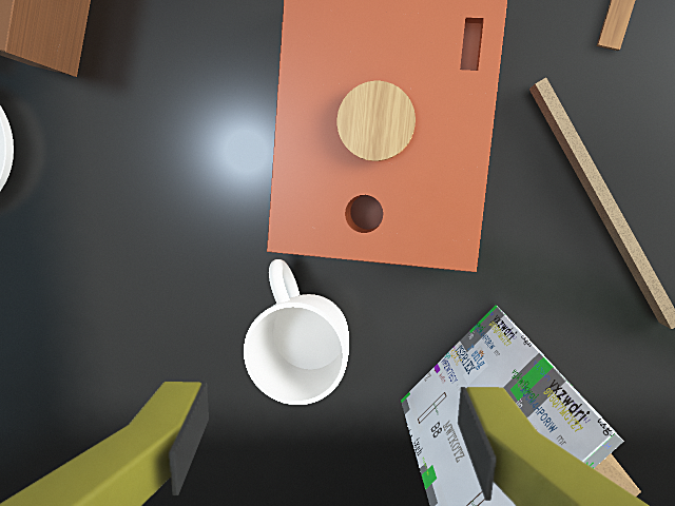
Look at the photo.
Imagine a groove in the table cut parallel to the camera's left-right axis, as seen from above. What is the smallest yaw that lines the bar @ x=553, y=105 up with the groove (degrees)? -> approx. 60 deg
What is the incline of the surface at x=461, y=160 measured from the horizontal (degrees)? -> approx. 0 deg
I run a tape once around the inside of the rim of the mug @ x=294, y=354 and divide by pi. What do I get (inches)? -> approx. 3 inches
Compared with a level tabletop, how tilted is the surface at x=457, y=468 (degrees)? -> approx. 79 deg
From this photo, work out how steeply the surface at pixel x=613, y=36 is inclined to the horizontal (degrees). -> approx. 0 deg
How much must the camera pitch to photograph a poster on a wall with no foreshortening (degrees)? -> approx. 81 deg
